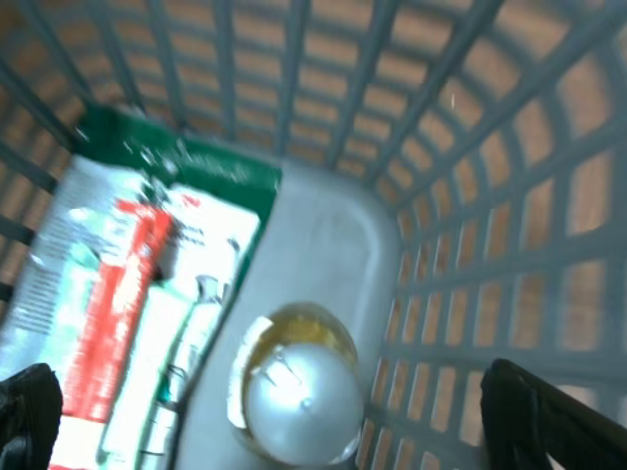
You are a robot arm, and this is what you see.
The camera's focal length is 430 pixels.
* **the grey basket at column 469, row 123 left-right offset from the gripper axis (cm; count right as positive):** 8.7
* **Up/down (gripper camera) from the gripper axis to the grey basket:** up
